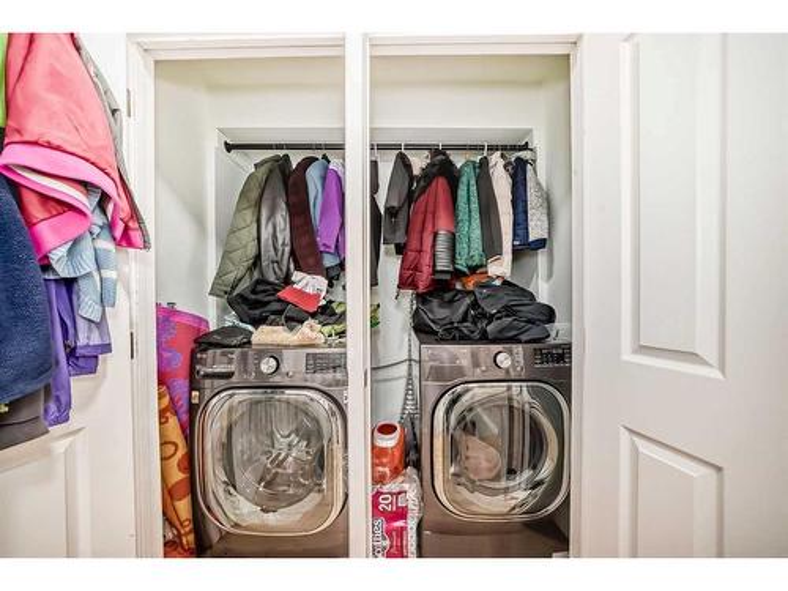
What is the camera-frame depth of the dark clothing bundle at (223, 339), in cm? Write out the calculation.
Edge pixels: (195, 339), (252, 335)
Actual size across the line of sight: about 21.6 cm
Size in pixels = sqrt((252 - 195)^2 + (339 - 335)^2) = 57 px
Focal length: about 300 px
Depth = focal length * actual size / size in pixels = 300 * 21.6 / 57 = 113.7 cm
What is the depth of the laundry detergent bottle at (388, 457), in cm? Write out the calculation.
Edge pixels: (386, 421), (386, 484)
Actual size across the line of sight: about 23.8 cm
Size in pixels = 484 - 421 = 63 px
Depth = focal length * actual size / size in pixels = 300 * 23.8 / 63 = 113.3 cm
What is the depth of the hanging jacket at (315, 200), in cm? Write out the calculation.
Edge pixels: (327, 161), (315, 234)
Actual size across the line of sight: about 34.6 cm
Size in pixels = sqrt((327 - 315)^2 + (234 - 161)^2) = 74 px
Depth = focal length * actual size / size in pixels = 300 * 34.6 / 74 = 140.3 cm
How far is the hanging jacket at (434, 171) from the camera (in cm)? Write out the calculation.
Edge pixels: (445, 151), (414, 202)
Actual size across the line of sight: about 29.2 cm
Size in pixels = sqrt((445 - 414)^2 + (202 - 151)^2) = 60 px
Depth = focal length * actual size / size in pixels = 300 * 29.2 / 60 = 146.0 cm
